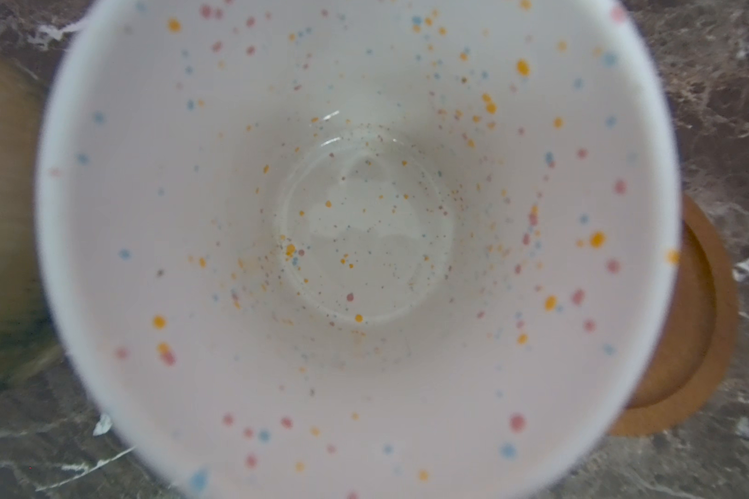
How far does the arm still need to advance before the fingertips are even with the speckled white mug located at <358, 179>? Close to 2.4 in.
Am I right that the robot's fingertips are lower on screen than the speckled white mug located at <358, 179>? Yes.
